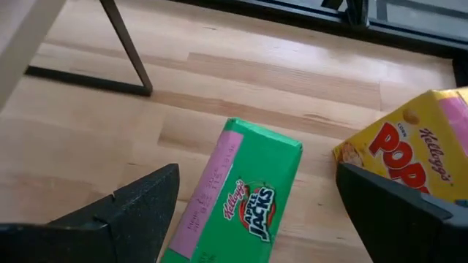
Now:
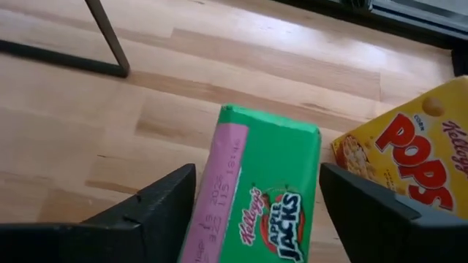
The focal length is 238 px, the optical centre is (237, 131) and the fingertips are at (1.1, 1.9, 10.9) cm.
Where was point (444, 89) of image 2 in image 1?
[419, 100]
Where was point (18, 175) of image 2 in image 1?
[64, 180]
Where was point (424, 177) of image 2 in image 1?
[409, 178]
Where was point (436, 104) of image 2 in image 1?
[413, 113]
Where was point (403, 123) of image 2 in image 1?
[389, 131]
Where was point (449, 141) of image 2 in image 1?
[425, 146]
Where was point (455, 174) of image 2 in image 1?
[432, 175]
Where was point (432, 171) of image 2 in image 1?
[414, 172]
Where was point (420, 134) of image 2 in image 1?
[403, 140]
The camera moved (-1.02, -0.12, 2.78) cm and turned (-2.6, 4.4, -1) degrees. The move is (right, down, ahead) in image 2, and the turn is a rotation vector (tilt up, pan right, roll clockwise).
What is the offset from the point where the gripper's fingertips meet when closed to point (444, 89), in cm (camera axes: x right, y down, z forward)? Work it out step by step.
In image 1: (419, 100)
Lens distortion: small
With the camera's turn undone = (419, 100) rotated by (2.6, -4.4, 1) degrees = (393, 94)
Disparity in x = 393 - 444 = -51 px
Pixels from centre = 393 - 237 = 156 px
Depth = (focal length * move right - pixels from centre * move ahead) / disparity = (238 * (-1.02) - 156 * 2.78) / (-51) = (-242.76 - 433.68) / (-51) = -676.44 / (-51) = 13.3 cm
Right of the camera ≈ 11.8 cm
Down from the camera ≈ -2.4 cm
From the fingertips = (right, down, depth) - fingertips = (11.8, -2.4, 13.3) - (1.1, 1.9, 10.9) = (10.7, -4.3, 2.4) cm
Between the fingers? no
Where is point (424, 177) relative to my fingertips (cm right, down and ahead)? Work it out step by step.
In image 1: (409, 178)
Lens distortion: small
With the camera's turn undone = (409, 178) rotated by (2.6, -4.4, 1) degrees = (381, 167)
Disparity in x = 381 - 424 = -43 px
Pixels from centre = 381 - 237 = 144 px
Depth = (focal length * move right - pixels from centre * move ahead) / disparity = (238 * (-1.02) - 144 * 2.78) / (-43) = (-242.76 - 400.32) / (-43) = -643.08 / (-43) = 15.0 cm
Right of the camera ≈ 12.0 cm
Down from the camera ≈ 2.9 cm
From the fingertips = (right, down, depth) - fingertips = (12.0, 2.9, 15.0) - (1.1, 1.9, 10.9) = (10.9, 1.0, 4.1) cm
Between the fingers? no
